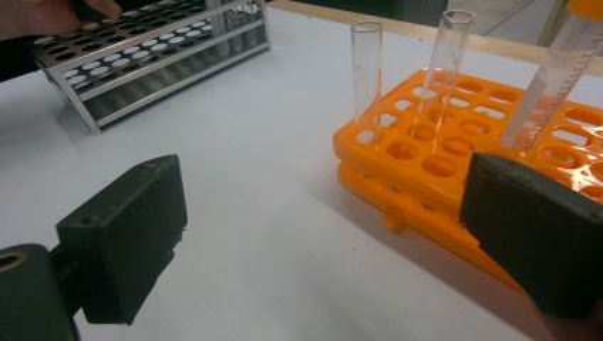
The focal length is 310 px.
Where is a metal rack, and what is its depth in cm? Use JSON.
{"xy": [115, 66], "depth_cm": 32.3}
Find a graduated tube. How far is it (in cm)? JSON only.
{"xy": [457, 22], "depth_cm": 14.1}
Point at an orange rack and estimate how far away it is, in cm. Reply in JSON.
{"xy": [403, 172], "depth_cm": 16.6}
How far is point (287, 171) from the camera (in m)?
0.247
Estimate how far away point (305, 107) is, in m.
0.313
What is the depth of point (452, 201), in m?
0.151
